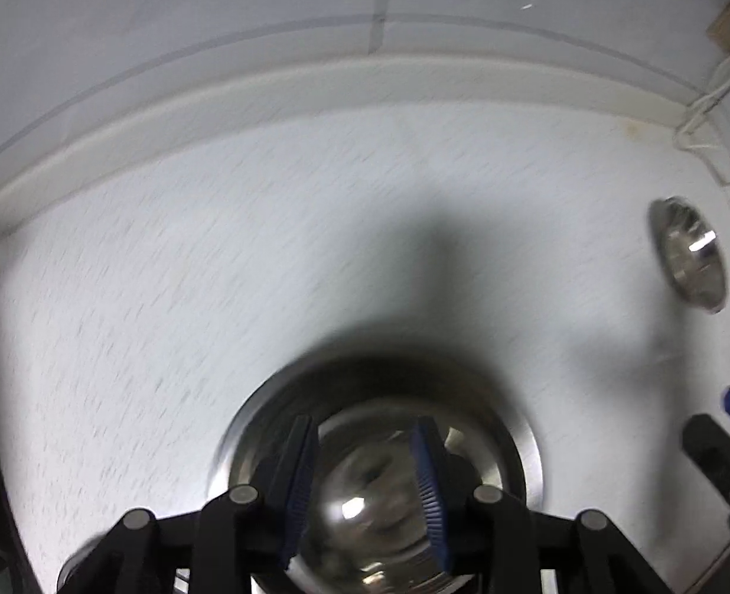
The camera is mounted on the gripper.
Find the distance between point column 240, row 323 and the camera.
21.6 centimeters

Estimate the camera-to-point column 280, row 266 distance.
23.3 centimeters

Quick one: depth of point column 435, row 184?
26.2 centimeters

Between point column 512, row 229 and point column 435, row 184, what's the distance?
6.6 centimeters

